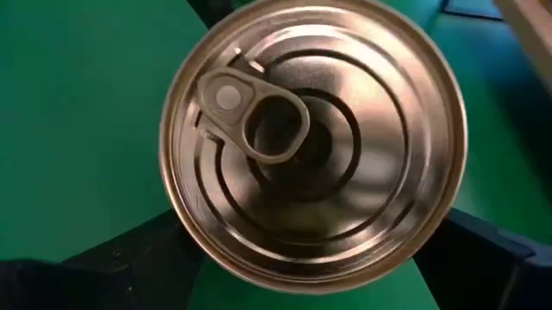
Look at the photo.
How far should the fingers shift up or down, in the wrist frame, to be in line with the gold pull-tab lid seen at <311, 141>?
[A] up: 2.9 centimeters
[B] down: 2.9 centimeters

A

